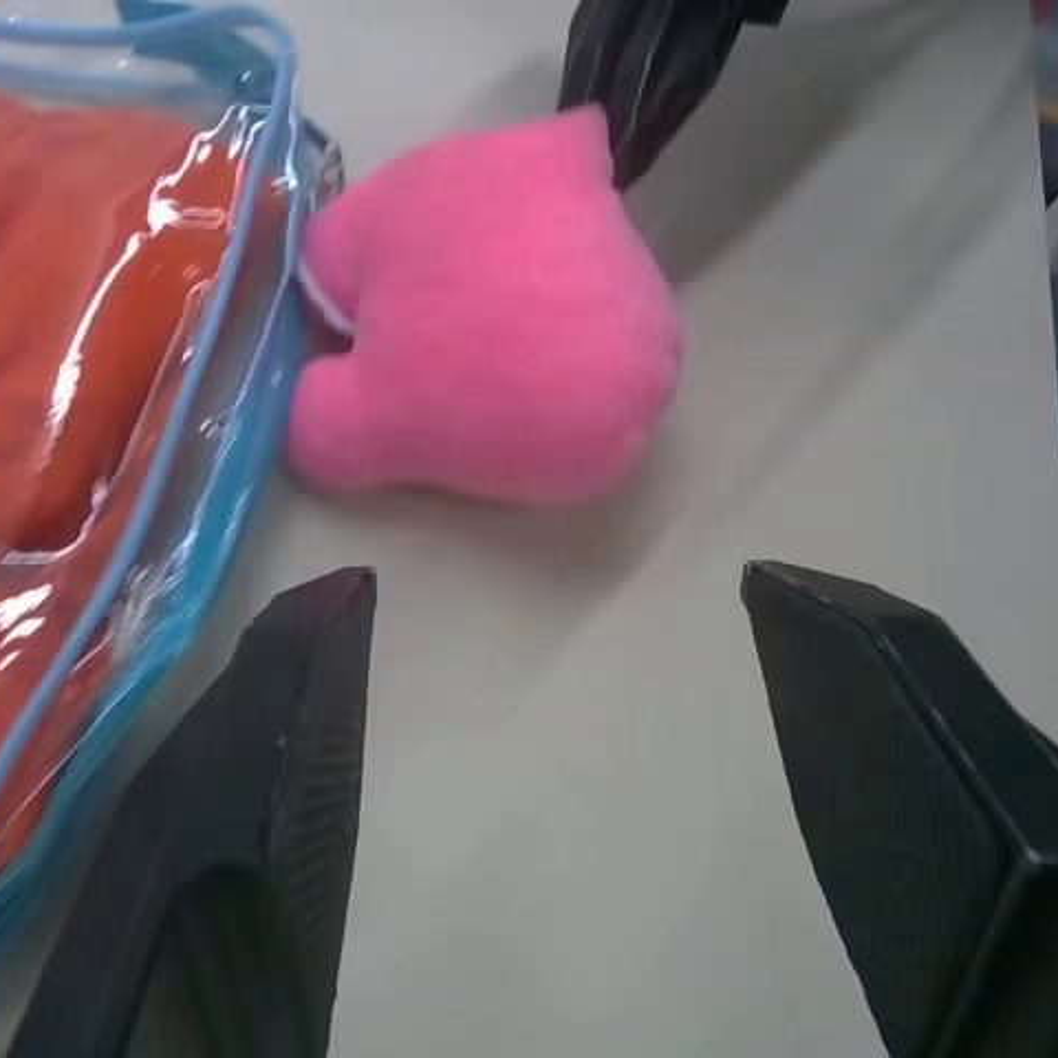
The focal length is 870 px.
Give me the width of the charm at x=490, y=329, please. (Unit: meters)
Just about 0.079 m.
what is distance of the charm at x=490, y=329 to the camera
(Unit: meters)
Roughly 0.172 m from the viewpoint.
